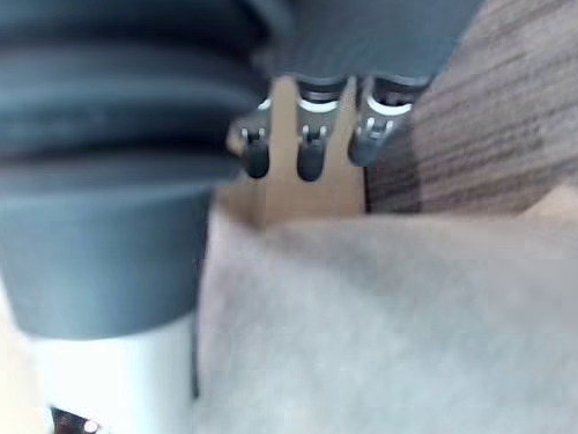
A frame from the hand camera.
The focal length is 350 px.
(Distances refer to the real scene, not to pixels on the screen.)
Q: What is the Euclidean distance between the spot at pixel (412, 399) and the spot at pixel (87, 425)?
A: about 3.0 inches
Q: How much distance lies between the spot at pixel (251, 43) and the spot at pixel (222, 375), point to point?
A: about 2.9 inches
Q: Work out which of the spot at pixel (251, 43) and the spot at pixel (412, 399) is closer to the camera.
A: the spot at pixel (251, 43)
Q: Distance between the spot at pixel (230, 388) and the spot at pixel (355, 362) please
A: about 1.3 inches
